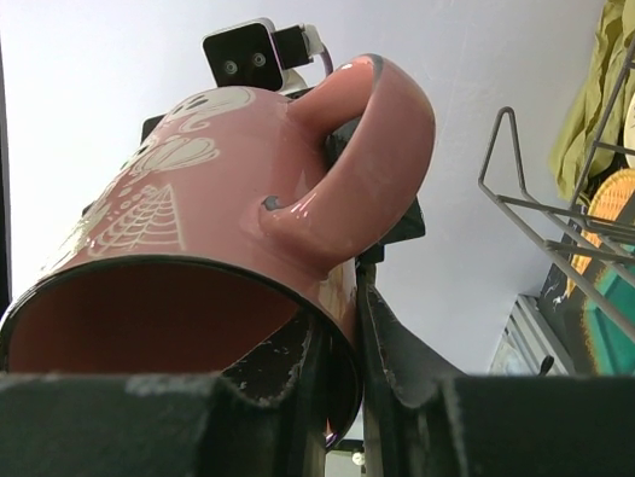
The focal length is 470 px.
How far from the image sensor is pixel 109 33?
2.369 feet

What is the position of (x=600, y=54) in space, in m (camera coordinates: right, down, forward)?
(0.403, -0.262, 0.639)

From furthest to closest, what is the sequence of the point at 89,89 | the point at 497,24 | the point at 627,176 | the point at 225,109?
the point at 89,89, the point at 497,24, the point at 627,176, the point at 225,109

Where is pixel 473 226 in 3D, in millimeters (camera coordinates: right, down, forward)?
(267, -21, 793)

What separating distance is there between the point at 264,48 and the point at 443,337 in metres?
0.728

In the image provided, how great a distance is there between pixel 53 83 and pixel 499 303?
0.836 metres

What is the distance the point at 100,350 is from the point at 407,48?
0.665 meters

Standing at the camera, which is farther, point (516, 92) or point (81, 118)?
point (81, 118)

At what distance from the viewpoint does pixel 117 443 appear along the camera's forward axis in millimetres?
32

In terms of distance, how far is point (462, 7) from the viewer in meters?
0.663

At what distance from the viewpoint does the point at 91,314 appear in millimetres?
140

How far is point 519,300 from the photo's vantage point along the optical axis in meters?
0.819

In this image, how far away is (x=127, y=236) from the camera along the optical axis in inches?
4.00

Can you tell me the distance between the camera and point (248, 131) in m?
0.132

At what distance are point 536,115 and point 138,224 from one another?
0.742m

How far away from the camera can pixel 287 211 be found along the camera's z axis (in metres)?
0.103

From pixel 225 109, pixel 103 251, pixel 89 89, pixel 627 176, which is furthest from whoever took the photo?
pixel 89 89

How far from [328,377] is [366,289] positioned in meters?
0.028

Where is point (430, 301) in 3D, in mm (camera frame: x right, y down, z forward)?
(207, 115, 858)

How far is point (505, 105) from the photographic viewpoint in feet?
2.333

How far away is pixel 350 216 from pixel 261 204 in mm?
23

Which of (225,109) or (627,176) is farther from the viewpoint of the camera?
(627,176)
